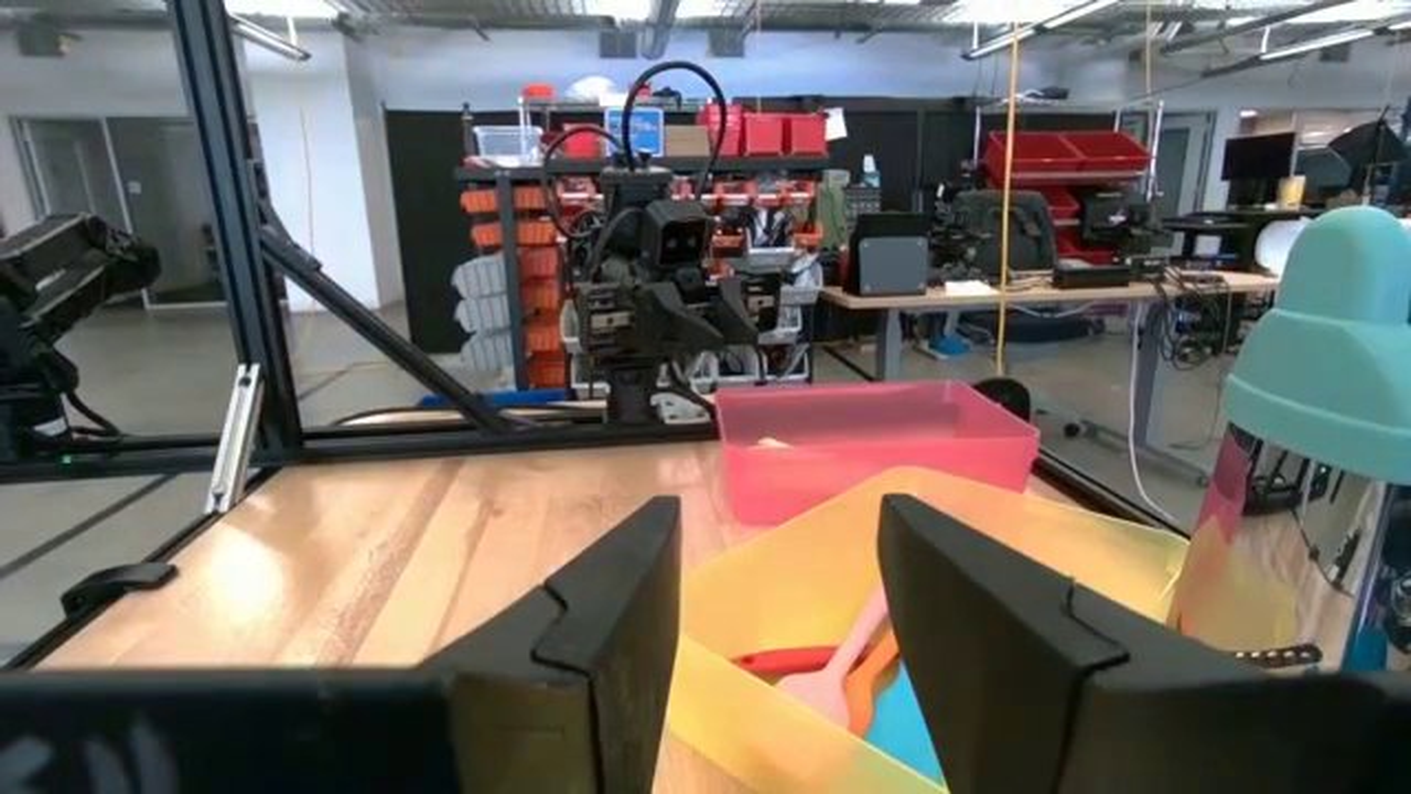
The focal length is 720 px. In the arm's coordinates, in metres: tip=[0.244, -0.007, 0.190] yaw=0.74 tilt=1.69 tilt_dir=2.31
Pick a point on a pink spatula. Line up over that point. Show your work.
Pink spatula: pixel (816, 687)
Where the gripper would land: below the picture
Gap right in the picture ~ 0.036 m
Gap up in the picture ~ 0.215 m
Picture right, in the arm's axes = (cos(yaw), sin(yaw)) = (cos(0.74), sin(0.74)) = (0.738, 0.674)
Picture up, in the arm's axes = (-sin(yaw), cos(yaw)) = (-0.674, 0.738)
Move = gap right * picture right + gap up * picture up = 0.036 * (0.738, 0.674) + 0.215 * (-0.674, 0.738) = (-0.118, 0.183) m
Target = tip + move = (0.244, -0.007) + (-0.118, 0.183) = (0.126, 0.176) m
Length of the move = sqrt((-0.118)**2 + 0.183**2) = 0.218 m
Already lined up (within 0.02 m)? 0.218 >= 0.02, so no
